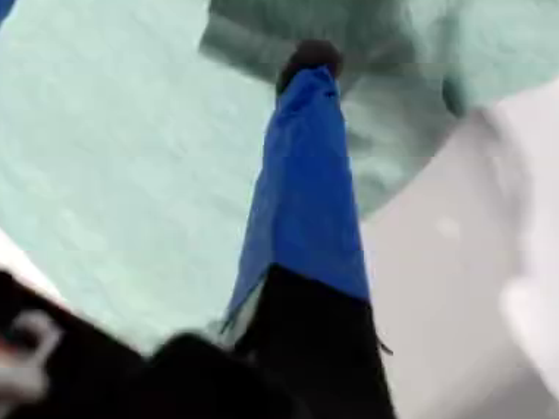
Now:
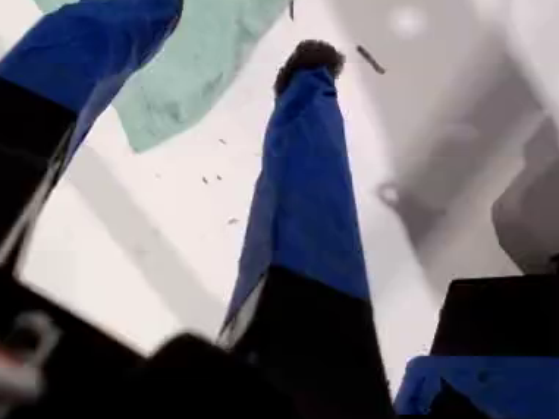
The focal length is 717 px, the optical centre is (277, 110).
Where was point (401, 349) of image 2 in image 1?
out of view
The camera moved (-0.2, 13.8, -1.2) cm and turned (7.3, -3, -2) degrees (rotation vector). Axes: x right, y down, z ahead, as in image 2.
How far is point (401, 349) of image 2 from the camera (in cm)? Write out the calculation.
In image 1: out of view, so can't triangulate
Depth ≈ 34.6 cm
